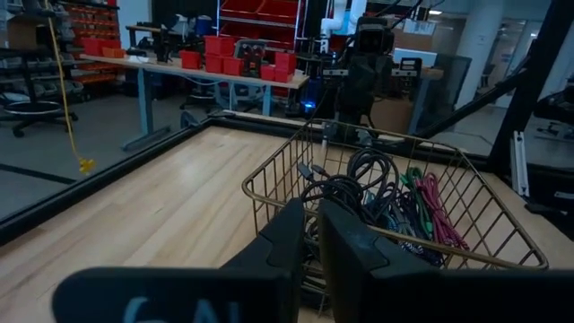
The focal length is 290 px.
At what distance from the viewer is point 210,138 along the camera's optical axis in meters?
0.71

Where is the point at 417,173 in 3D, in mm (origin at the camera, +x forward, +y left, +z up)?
(433, -193, -14)

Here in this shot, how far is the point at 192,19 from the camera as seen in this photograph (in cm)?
463.4

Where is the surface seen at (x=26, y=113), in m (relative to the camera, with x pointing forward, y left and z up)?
(2.960, 2.705, 0.523)

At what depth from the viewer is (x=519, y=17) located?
4.15m

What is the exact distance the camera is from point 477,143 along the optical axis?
3.27 m

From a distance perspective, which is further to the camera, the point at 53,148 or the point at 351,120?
the point at 53,148

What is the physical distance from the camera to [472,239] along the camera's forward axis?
431 millimetres

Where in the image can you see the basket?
[270,199]

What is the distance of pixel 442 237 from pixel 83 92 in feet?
16.56

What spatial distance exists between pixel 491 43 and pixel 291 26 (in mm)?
2974

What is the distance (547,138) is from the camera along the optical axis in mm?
4298

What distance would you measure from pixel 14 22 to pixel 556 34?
380.4 cm

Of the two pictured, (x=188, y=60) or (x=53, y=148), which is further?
(x=53, y=148)

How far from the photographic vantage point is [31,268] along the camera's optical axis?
0.949 ft

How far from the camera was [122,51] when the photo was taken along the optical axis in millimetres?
2564

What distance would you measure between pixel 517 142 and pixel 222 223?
67.3 centimetres

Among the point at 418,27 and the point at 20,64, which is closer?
the point at 418,27
